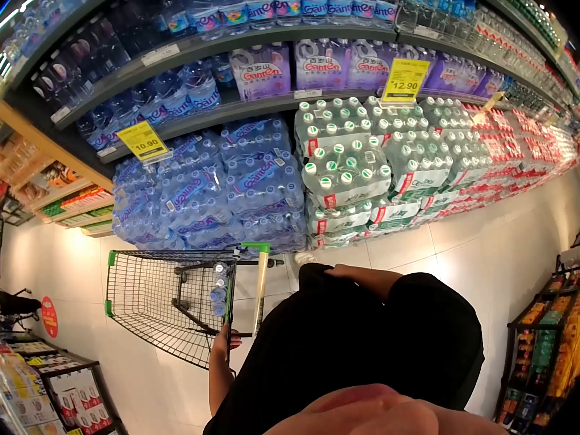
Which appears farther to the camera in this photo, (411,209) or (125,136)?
(411,209)

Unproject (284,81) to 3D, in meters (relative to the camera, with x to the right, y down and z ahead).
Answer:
(-0.013, -0.468, 0.663)

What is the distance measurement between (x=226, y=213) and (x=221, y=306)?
444mm

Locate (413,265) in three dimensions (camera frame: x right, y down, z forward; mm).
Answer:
(983, 383, 1550)

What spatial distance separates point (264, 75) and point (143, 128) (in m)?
0.47

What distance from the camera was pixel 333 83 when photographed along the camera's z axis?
2.335 feet

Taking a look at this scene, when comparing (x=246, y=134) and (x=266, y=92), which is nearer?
(x=266, y=92)

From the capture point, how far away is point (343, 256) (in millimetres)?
1567

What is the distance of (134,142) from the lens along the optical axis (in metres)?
0.67

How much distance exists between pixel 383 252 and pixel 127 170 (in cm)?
171.7

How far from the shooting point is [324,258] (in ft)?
5.11

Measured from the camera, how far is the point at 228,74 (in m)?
0.71

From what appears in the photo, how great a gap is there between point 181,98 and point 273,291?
1332mm

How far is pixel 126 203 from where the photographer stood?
784mm

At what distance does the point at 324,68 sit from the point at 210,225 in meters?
0.72

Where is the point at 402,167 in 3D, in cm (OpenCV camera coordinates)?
(39.0, -17.0, 68.8)

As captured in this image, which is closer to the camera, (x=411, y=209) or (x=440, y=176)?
(x=440, y=176)

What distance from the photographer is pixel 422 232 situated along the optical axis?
1578 millimetres

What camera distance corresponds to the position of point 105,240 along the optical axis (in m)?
1.73

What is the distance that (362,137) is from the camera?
2.322 ft

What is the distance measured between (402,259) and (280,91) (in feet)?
4.99
